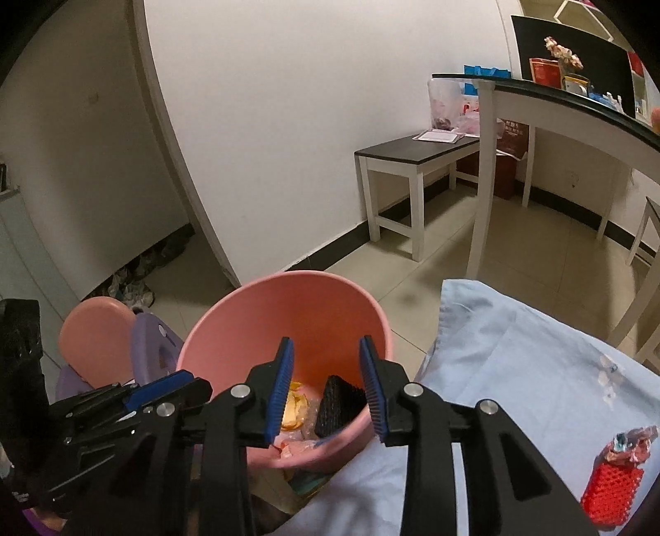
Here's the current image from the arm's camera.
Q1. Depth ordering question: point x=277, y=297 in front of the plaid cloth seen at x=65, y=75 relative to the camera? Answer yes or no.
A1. This photo doesn't show any plaid cloth.

